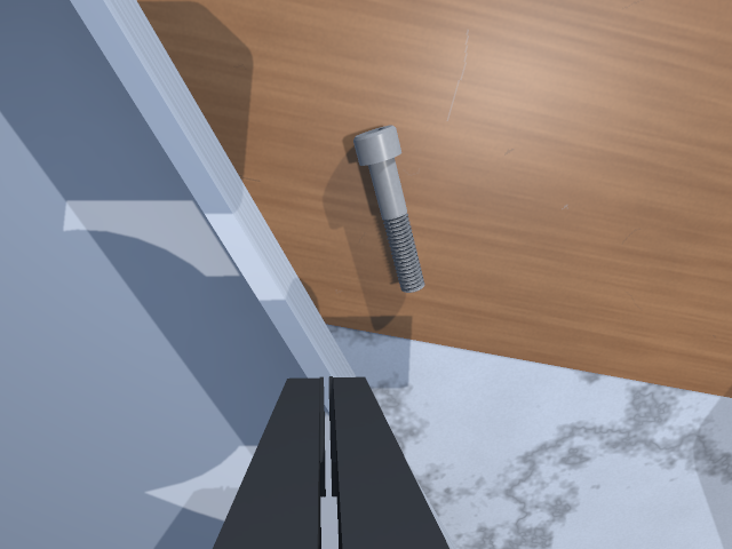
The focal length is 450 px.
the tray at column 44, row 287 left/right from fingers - 7.0 cm left
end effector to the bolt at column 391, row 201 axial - 2.3 cm
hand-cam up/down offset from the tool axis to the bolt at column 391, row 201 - 3.3 cm up
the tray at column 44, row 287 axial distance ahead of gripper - 2.8 cm
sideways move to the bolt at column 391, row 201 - 1.4 cm right
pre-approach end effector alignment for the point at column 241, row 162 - 1.9 cm left, then 4.0 cm up
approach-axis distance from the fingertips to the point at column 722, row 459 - 2.9 cm
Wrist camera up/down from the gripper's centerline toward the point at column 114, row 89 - up
